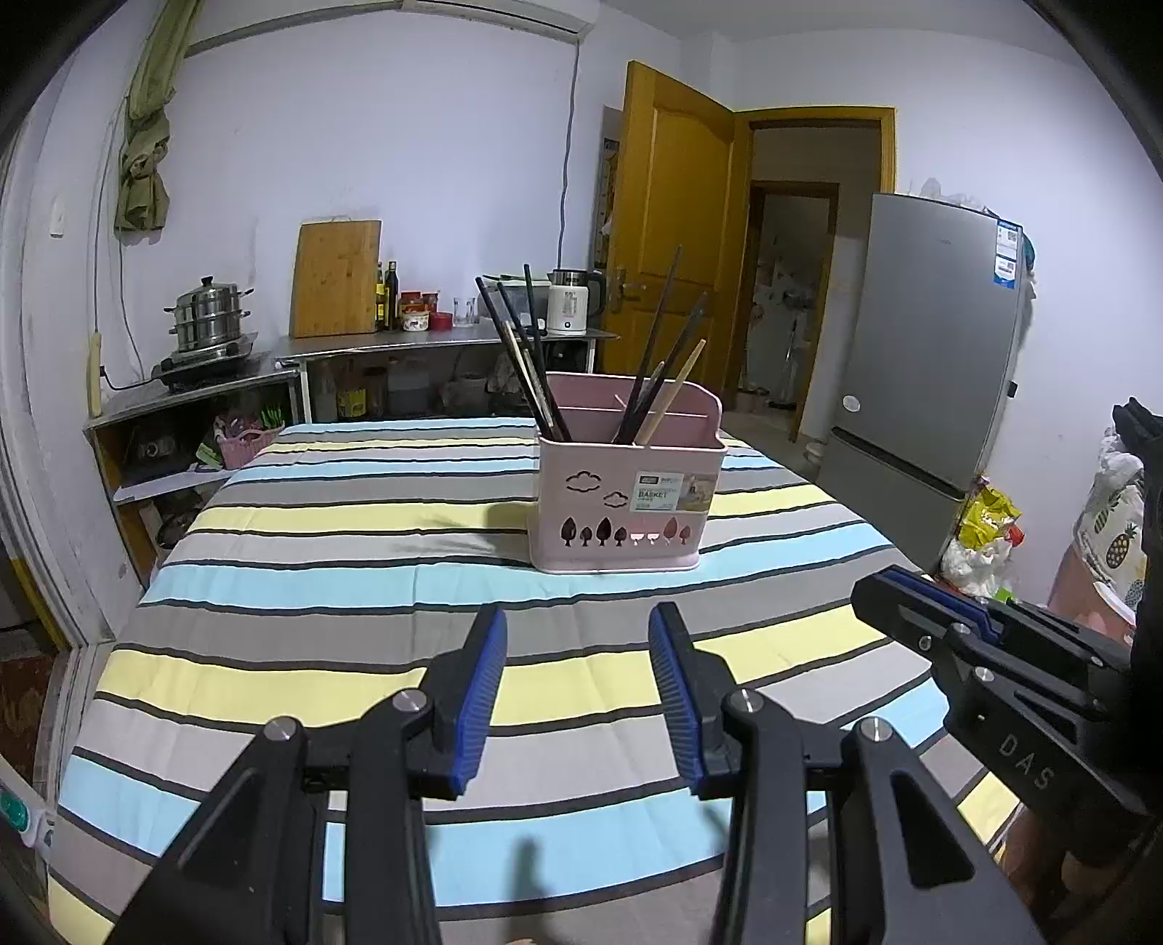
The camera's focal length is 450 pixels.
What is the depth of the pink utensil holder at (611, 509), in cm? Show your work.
Real size ≈ 13.9 cm
Edges: (539, 470), (716, 485)
Size in the image = √((716 - 539)² + (485 - 470)²) = 178 px
Depth = focal length × real size / size in the image = 450 × 13.9 / 178 = 35.1 cm
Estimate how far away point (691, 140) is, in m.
1.431
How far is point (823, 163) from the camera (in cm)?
210.4
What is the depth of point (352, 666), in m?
0.243
